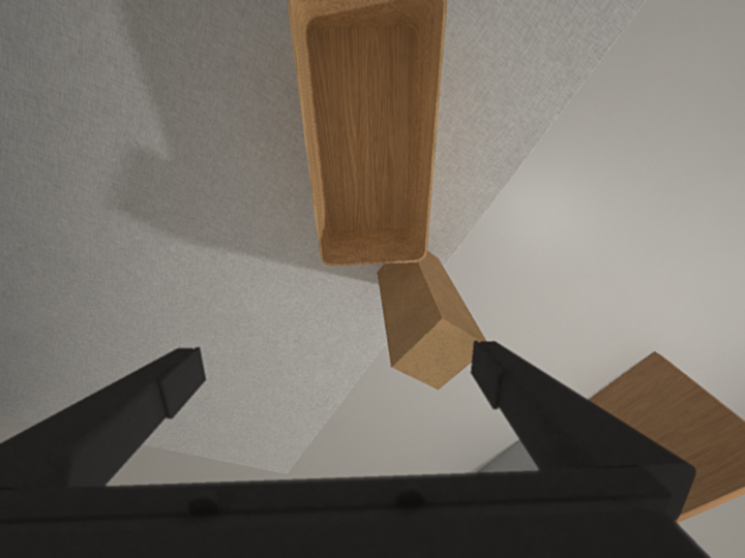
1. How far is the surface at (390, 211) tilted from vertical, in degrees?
90 deg.
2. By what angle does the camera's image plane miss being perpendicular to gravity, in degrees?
31 deg.
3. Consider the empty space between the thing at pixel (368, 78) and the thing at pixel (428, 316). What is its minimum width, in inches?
0.6 in.
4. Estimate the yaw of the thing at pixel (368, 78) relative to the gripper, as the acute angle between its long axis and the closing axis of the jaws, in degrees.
89 deg.
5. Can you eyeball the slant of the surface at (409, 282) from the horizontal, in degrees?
90 deg.
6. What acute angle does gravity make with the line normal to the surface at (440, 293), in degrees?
90 deg.
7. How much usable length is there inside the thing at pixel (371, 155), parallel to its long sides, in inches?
11.1 in.
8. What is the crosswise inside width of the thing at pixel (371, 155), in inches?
5.7 in.
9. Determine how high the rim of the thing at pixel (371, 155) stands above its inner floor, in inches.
5.2 in.
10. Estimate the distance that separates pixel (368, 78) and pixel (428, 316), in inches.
13.6 in.
